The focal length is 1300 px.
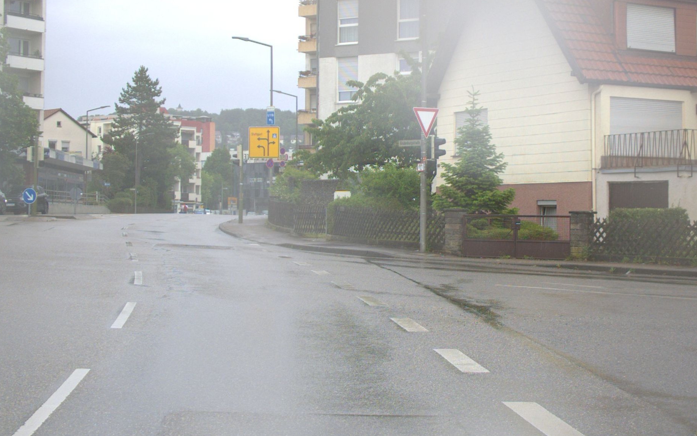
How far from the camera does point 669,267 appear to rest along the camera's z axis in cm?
2669

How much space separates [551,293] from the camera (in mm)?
19677

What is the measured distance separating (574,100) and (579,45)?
1504 mm

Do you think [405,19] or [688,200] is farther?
[405,19]

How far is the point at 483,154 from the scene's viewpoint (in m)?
32.0

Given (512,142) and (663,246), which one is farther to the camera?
(512,142)

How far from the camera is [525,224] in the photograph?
3004 cm

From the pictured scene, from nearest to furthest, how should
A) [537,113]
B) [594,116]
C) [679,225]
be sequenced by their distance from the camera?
[679,225] < [594,116] < [537,113]

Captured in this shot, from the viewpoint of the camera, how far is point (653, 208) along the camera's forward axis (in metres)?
29.1

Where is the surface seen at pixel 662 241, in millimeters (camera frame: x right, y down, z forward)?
(6999, 528, 29000)

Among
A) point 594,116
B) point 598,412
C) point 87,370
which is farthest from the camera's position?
point 594,116

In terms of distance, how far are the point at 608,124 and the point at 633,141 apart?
0.82 metres

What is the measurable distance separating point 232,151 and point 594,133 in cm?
3172

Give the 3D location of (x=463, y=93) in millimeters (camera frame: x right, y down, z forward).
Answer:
(3388, -3652, 38260)

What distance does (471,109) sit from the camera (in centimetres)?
3789

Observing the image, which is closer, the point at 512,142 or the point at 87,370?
the point at 87,370

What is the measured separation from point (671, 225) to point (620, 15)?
7.06 meters

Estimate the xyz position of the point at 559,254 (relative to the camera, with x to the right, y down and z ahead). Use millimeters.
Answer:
(4787, 812, 29453)

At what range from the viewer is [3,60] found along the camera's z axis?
7330 centimetres

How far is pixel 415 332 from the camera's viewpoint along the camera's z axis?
1392 centimetres

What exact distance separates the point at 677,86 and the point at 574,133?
2.89 metres

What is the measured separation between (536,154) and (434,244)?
507 cm

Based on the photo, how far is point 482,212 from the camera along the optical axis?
31919 mm
